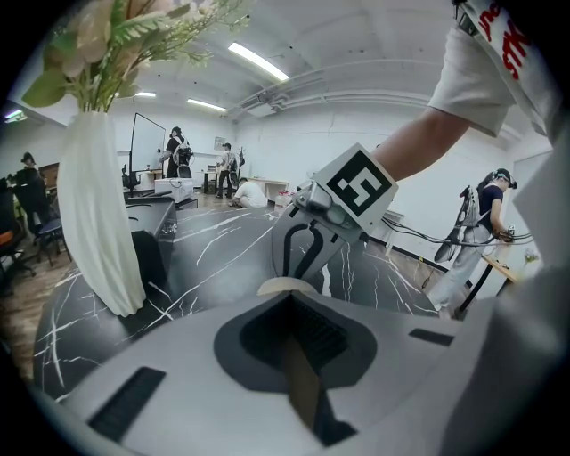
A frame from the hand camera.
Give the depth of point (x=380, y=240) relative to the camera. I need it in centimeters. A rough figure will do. about 233 cm
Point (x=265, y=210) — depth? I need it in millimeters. about 628 mm
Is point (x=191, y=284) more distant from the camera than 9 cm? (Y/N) Y
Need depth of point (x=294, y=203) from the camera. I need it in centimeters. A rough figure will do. about 17 cm
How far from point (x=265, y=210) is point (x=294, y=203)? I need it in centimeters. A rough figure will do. about 47 cm
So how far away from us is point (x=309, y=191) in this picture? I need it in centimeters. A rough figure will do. about 16 cm
